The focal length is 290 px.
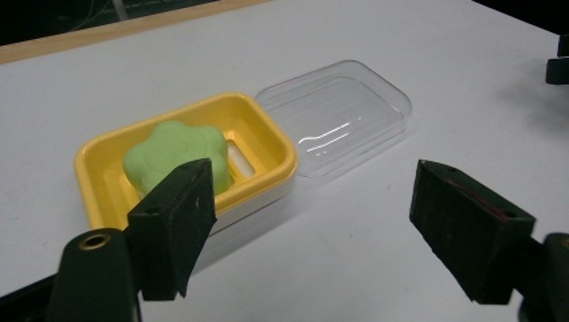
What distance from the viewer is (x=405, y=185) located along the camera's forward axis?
0.34 metres

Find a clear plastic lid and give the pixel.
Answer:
(340, 117)

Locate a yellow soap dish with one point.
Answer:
[94,176]

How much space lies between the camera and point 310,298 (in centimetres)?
25.4

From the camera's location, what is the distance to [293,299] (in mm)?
252

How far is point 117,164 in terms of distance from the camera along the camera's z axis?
0.29 metres

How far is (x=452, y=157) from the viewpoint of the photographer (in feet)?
1.22

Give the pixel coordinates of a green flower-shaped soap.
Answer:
[171, 152]
